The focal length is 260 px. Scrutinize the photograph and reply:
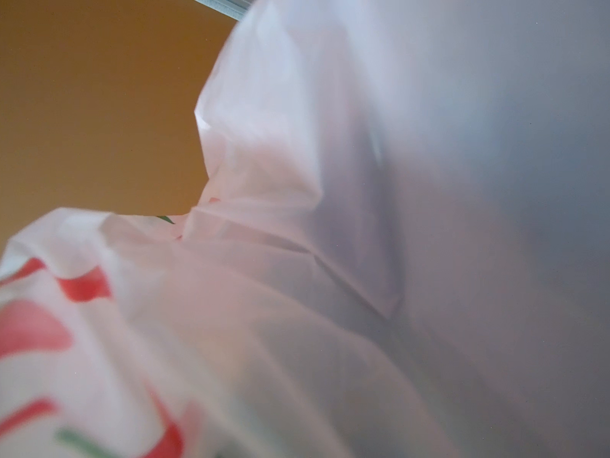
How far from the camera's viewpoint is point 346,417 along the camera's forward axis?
0.079 m

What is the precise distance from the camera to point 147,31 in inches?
14.37

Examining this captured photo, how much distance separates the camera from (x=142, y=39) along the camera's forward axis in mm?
362

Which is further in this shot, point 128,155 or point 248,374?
point 128,155

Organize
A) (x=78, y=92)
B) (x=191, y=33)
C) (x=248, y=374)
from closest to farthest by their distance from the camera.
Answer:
(x=248, y=374) → (x=78, y=92) → (x=191, y=33)

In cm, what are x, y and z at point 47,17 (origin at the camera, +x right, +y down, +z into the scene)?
(-31.8, -24.4, 31.9)

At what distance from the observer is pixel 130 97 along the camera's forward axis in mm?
359

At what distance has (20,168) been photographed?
0.315 m

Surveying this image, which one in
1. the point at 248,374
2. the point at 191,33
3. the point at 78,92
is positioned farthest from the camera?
the point at 191,33

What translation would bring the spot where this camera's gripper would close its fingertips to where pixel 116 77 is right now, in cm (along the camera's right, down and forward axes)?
(-26.0, -24.1, 25.5)

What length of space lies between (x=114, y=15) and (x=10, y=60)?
0.130 m

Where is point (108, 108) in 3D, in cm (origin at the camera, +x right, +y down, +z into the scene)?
(-26.5, -15.2, 34.9)

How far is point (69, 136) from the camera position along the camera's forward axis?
33.3 cm

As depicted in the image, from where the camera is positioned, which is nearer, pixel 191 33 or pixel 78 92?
pixel 78 92

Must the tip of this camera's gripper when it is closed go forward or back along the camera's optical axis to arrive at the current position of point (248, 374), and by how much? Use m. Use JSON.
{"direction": "back", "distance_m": 0.028}

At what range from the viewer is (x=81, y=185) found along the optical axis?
34.0cm

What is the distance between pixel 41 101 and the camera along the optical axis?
0.320 m

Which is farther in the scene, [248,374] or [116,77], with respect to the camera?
[116,77]

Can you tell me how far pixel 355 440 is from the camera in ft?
0.233

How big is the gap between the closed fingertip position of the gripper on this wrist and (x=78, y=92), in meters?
0.436

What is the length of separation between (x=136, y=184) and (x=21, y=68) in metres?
0.168

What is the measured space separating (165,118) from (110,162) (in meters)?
0.093

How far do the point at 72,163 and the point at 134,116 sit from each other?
0.094m

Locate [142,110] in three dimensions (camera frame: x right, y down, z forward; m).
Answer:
(-0.230, -0.156, 0.365)

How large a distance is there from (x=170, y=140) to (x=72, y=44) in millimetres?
149

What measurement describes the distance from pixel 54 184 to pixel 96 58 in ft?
0.538
